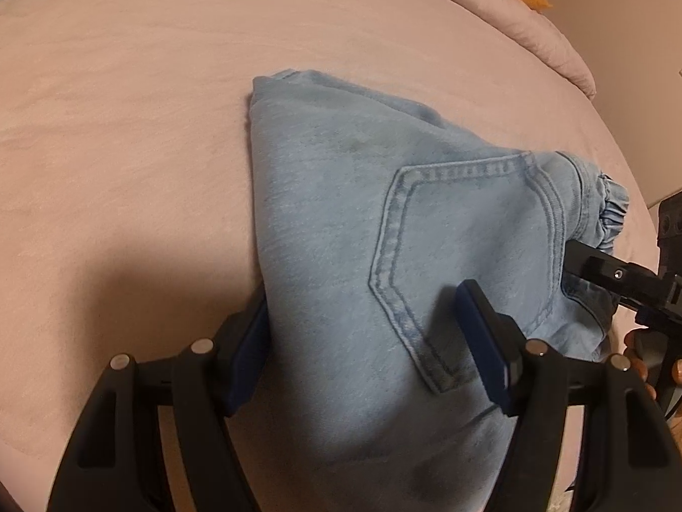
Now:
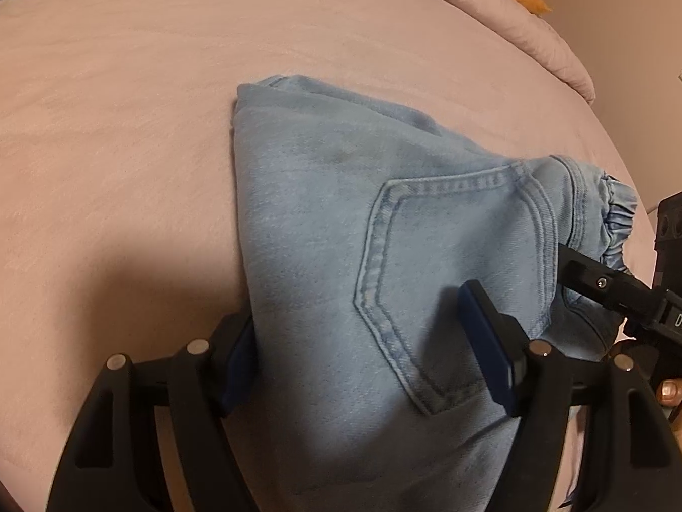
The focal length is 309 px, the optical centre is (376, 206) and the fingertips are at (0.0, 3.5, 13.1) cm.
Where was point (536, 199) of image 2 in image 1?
[547, 191]
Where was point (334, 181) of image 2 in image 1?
[351, 169]
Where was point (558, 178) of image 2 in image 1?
[566, 174]
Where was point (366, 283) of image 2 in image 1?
[381, 266]
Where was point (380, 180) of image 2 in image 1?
[394, 167]
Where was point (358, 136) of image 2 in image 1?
[372, 127]
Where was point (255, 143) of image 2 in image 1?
[273, 134]
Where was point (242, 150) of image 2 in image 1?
[260, 141]
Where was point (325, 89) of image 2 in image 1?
[337, 83]
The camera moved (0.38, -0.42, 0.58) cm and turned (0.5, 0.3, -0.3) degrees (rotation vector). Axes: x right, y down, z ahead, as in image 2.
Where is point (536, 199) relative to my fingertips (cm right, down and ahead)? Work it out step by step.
Same point in image 1: (547, 191)
Lens distortion: too large to triangulate
Depth: about 13.4 cm
Right of the camera: about 7.7 cm
Down from the camera: about -0.3 cm
From the fingertips = (right, down, depth) - fingertips = (7.7, -0.3, 13.4) - (0.0, 3.5, 13.1) = (7.7, -3.8, 0.3) cm
Would closing now pinch that exact spot? no
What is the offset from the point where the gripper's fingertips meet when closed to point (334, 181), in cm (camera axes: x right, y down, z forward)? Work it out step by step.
Same point in image 1: (351, 169)
Lens distortion: too large to triangulate
Depth: about 11.6 cm
Right of the camera = (x - centre x) * depth / focal length = (334 - 376) * 11.6 / 309 = -1.6 cm
Down from the camera = (y - centre y) * depth / focal length = (181 - 206) * 11.6 / 309 = -0.9 cm
From the fingertips = (right, down, depth) - fingertips = (-1.6, -0.9, 11.6) - (0.0, 3.5, 13.1) = (-1.6, -4.4, -1.5) cm
Would closing now pinch that exact spot? no
